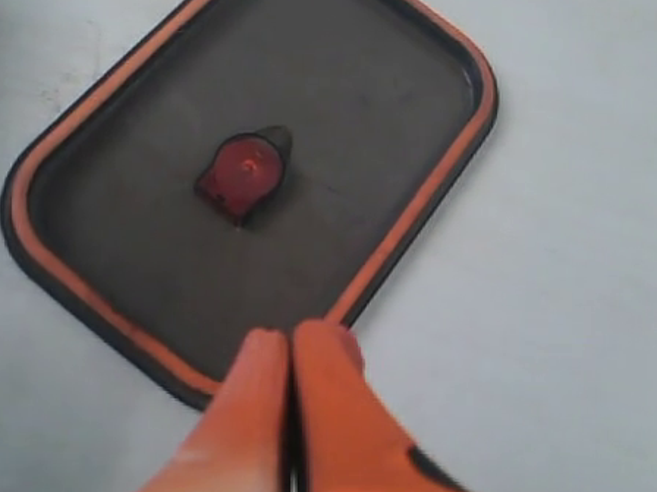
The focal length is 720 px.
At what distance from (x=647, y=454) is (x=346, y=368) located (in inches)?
11.30

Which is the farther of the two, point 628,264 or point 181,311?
point 628,264

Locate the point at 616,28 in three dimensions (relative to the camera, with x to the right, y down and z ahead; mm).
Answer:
(161, -123, 410)

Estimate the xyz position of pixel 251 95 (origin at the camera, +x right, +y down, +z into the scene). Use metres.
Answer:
(-0.037, -0.073, 0.345)

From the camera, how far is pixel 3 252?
29.9 centimetres

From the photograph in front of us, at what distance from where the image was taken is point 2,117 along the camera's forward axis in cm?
31.6

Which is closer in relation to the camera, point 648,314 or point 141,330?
point 141,330

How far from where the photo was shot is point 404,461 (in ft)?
0.259

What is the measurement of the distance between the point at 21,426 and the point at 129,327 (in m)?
0.055

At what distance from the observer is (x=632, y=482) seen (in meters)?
0.335

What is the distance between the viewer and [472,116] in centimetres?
35.9

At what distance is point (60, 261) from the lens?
295 mm

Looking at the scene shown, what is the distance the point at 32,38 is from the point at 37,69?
17 millimetres

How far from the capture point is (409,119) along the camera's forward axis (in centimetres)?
36.1

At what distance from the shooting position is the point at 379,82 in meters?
0.363

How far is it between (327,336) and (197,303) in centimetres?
20.8

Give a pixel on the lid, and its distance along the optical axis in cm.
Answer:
[160,131], 32.9 cm
